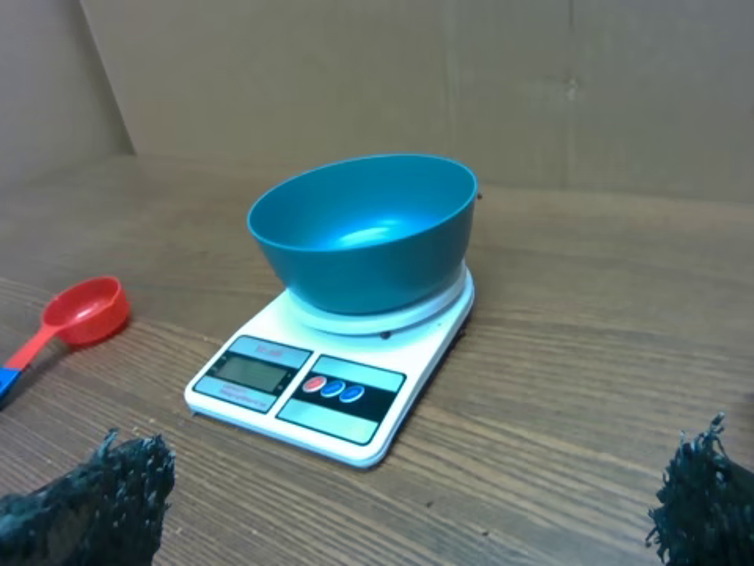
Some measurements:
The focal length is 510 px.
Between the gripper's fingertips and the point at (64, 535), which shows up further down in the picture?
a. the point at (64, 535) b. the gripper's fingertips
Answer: a
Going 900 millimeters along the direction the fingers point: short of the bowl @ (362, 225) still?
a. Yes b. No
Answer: b
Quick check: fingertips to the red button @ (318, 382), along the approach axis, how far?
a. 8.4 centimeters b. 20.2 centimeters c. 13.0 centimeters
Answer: b
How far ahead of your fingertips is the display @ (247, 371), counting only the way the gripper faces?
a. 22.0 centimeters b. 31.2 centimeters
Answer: a
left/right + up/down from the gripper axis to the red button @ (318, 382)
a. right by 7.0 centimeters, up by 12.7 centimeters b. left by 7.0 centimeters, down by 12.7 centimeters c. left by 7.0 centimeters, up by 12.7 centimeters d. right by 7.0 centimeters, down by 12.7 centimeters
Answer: b
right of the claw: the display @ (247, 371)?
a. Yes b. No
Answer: b
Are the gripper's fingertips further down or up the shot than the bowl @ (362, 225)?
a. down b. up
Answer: a
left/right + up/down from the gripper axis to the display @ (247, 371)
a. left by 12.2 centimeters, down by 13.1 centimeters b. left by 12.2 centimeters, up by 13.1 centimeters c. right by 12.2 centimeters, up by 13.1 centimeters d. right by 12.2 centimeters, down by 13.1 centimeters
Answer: a
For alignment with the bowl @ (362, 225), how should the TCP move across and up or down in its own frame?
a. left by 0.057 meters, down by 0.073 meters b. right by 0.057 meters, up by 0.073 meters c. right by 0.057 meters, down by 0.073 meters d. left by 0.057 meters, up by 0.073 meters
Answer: a
